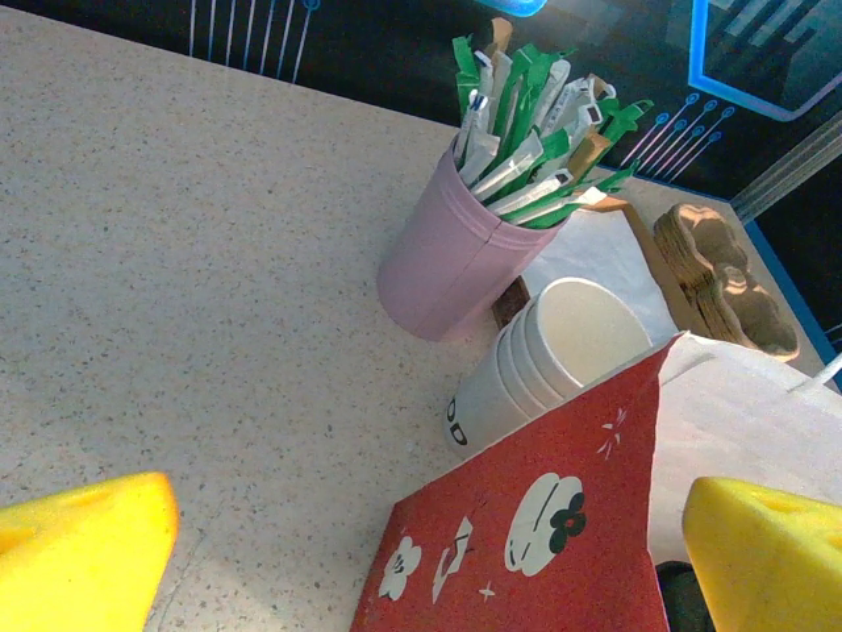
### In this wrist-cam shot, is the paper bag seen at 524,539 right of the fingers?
yes

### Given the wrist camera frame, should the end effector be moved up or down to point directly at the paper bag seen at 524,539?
down

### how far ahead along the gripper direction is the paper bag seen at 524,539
64 mm

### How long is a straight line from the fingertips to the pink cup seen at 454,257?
295 mm

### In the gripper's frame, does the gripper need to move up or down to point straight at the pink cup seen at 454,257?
down

